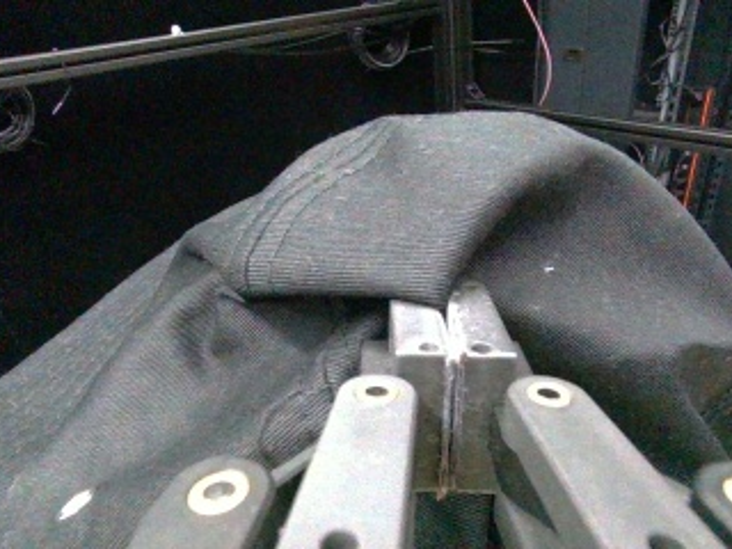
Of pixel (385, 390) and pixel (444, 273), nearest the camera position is pixel (385, 390).
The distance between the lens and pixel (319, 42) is 1162 mm.
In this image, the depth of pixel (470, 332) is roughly 83 mm.
